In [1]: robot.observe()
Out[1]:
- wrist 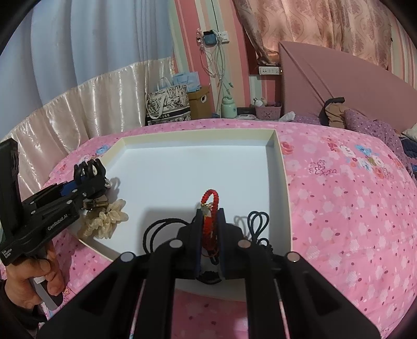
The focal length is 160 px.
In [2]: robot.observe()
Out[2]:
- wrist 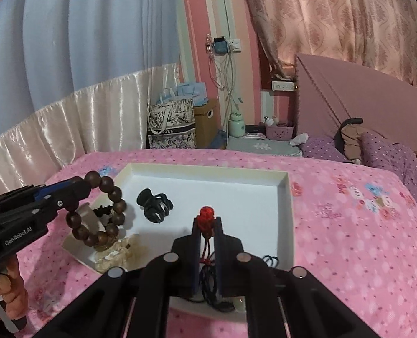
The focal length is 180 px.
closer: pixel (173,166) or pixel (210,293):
pixel (210,293)
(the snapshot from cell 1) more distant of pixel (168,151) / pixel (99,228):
pixel (168,151)
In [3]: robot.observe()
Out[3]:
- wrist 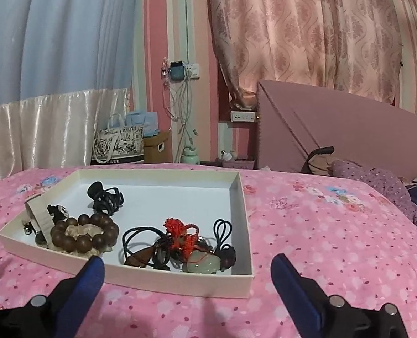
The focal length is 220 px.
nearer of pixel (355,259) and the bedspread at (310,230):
pixel (355,259)
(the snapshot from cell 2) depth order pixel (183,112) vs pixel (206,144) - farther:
pixel (206,144)
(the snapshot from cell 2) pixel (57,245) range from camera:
230 mm
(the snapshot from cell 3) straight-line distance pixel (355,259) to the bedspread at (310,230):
78 mm
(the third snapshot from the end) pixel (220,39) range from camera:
828 mm
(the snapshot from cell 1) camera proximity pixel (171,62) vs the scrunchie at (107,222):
the scrunchie at (107,222)
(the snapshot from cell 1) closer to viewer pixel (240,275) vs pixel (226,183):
pixel (240,275)
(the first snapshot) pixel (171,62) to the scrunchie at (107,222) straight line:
1250 mm
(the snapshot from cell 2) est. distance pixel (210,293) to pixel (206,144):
1002 mm
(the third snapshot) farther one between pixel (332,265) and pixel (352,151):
pixel (352,151)
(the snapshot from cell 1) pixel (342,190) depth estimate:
156 mm
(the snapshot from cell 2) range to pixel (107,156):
493 mm
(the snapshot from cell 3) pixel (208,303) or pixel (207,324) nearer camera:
pixel (207,324)
